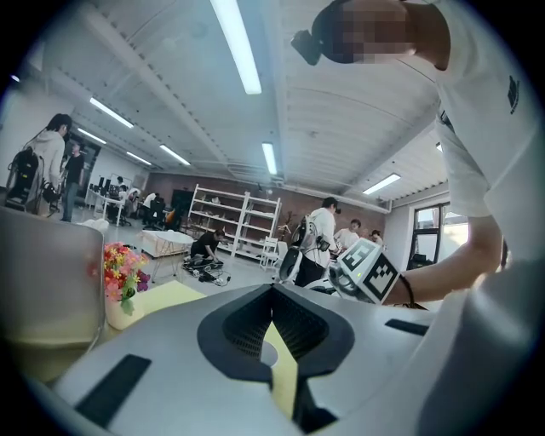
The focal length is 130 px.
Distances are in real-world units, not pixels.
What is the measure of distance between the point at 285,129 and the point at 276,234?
2.962 m

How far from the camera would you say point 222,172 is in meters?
4.466

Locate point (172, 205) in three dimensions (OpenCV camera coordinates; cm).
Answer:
(-386.4, -58.0, 431.1)

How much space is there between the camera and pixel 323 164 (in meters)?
3.043

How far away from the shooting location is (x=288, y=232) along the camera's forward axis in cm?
410.0

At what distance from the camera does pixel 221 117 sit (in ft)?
6.911

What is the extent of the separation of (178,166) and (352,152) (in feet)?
19.850

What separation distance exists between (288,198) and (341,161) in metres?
2.174

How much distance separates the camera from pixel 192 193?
4.327 metres

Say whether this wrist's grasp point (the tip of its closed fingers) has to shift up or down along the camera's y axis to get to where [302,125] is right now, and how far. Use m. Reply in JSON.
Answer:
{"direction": "up", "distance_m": 1.757}

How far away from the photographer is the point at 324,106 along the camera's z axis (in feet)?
4.831

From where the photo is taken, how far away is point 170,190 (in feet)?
14.543

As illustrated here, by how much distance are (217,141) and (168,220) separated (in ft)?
9.672

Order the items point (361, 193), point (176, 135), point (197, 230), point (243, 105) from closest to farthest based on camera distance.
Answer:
point (243, 105)
point (176, 135)
point (361, 193)
point (197, 230)

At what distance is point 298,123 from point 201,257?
3326 millimetres

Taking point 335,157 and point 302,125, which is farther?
point 335,157

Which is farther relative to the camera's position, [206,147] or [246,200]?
[246,200]

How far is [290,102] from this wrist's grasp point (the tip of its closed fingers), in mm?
2365

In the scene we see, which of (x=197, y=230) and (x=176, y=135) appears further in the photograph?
(x=197, y=230)

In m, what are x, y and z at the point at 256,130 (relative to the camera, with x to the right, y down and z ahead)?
(-0.305, -1.890, 2.381)

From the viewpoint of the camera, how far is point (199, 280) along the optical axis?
184.5 centimetres

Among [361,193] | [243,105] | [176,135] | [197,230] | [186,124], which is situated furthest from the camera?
[197,230]

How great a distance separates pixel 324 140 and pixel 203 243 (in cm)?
325.0

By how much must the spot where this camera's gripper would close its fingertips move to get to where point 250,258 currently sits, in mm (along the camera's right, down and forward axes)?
(-663, 1169, 3896)

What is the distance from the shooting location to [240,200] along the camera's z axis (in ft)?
14.353

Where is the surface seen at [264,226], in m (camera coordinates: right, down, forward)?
(-0.230, 0.221, 4.294)

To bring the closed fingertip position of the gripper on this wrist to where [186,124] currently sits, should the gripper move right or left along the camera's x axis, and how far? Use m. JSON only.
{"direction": "left", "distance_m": 1.827}
